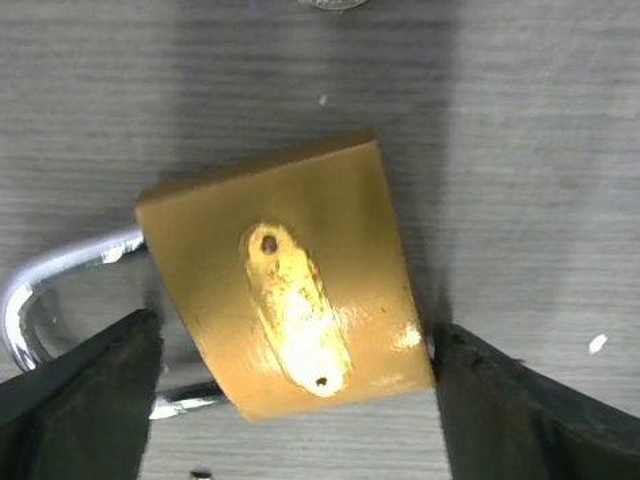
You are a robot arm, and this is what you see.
Estimate the padlock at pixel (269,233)'s position minus the fingertip point, component-wise along the camera axes x right, y down, z forward, in cm.
Answer: (-0.4, -2.4, -3.4)
